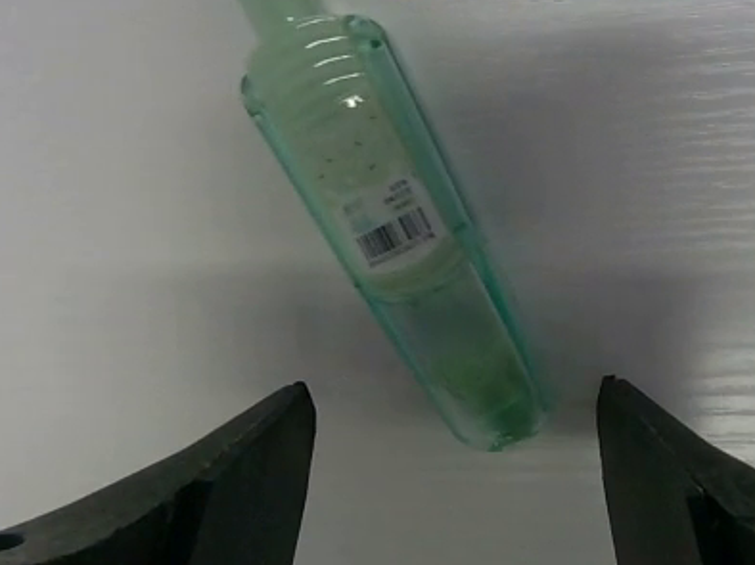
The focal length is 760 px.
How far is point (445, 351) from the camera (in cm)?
14.4
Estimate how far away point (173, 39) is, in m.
0.14
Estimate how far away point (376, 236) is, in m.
0.13
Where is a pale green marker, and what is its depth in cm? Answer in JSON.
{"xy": [330, 100], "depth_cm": 13.1}
